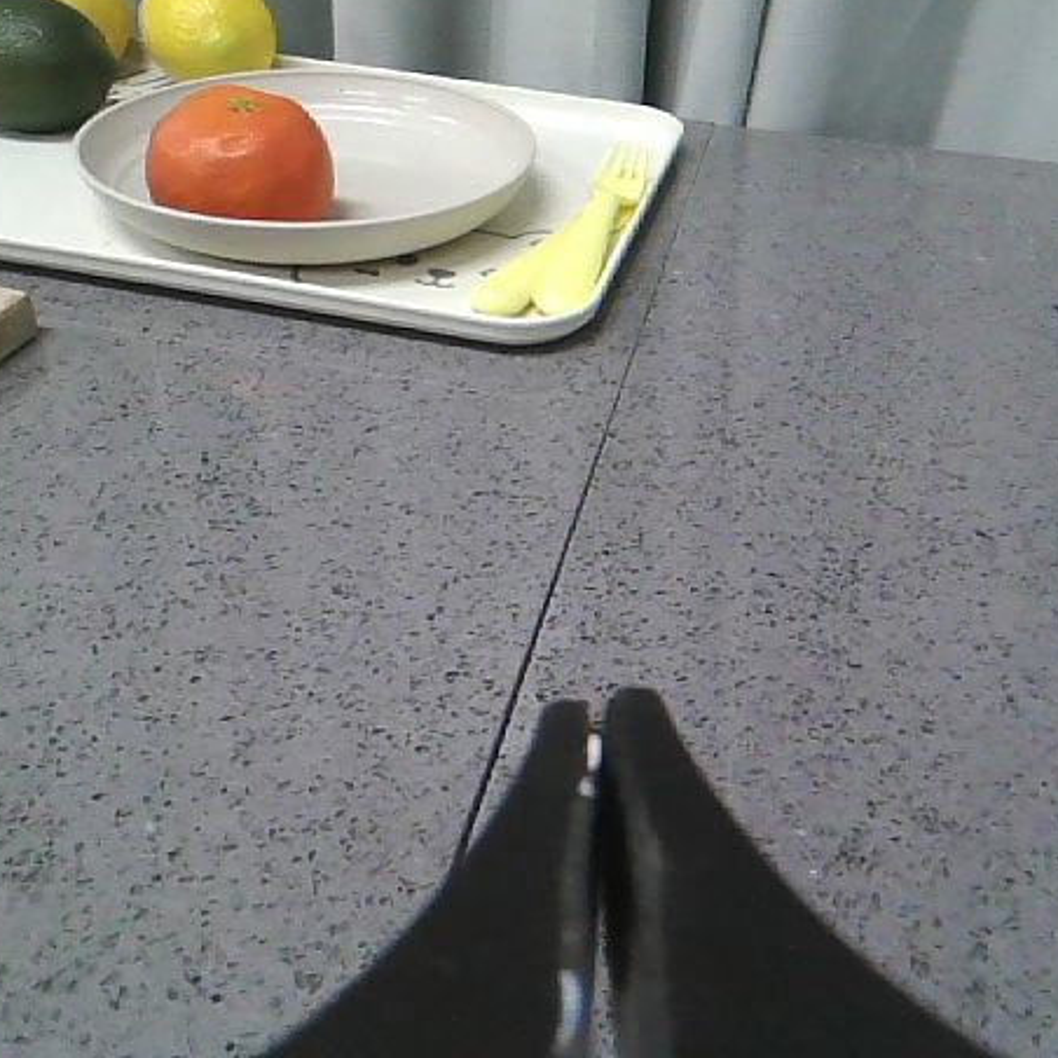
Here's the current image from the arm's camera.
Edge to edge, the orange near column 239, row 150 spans 0.068 meters.
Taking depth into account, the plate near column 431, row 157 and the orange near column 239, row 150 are 0.153 meters apart.
